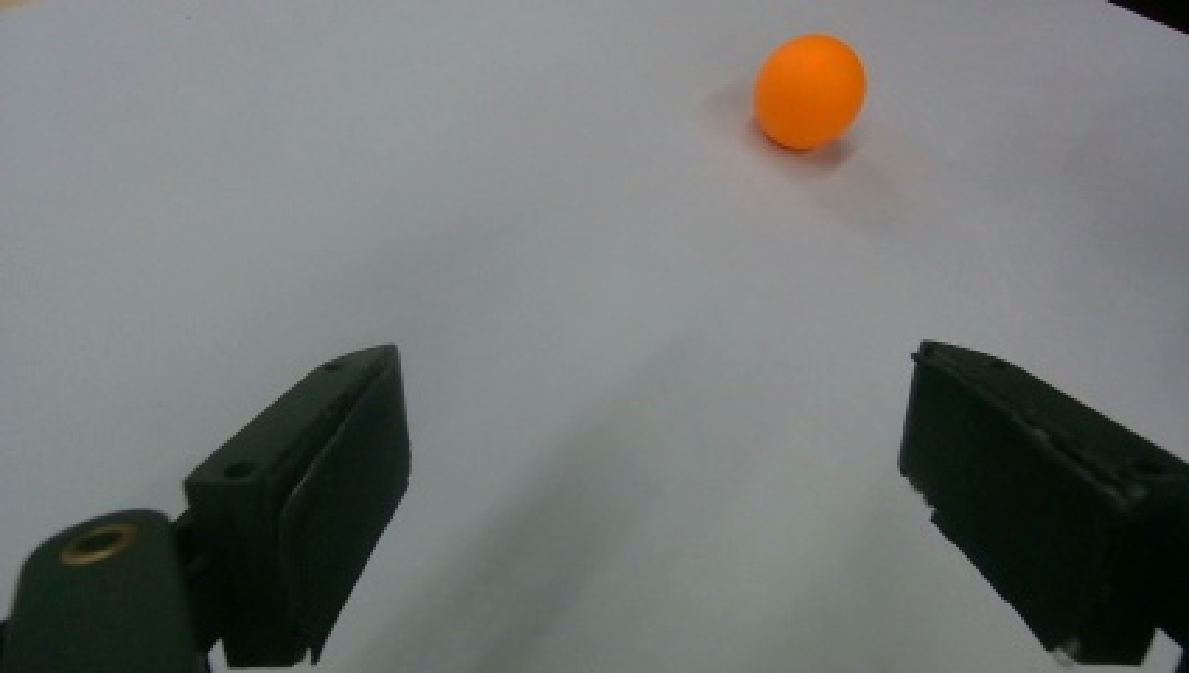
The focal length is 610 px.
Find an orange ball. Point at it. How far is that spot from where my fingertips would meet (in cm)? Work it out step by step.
Where the fingertips would meet: at (646, 377), depth ≈ 11.4 cm
Orange ball: at (811, 82), depth ≈ 21.2 cm
Forward = object depth - fingertip depth = 21.2 - 11.4 = 9.8 cm
Right of the fingertips ≈ 6.6 cm
Down from the fingertips ≈ -9.7 cm
Straight-line distance = √(forward² + right² + down²) = √(9.8² + 6.6² + (-9.7)²) = 15.3 cm
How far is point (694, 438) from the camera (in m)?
0.164
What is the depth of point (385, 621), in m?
0.132
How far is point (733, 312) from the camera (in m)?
0.190
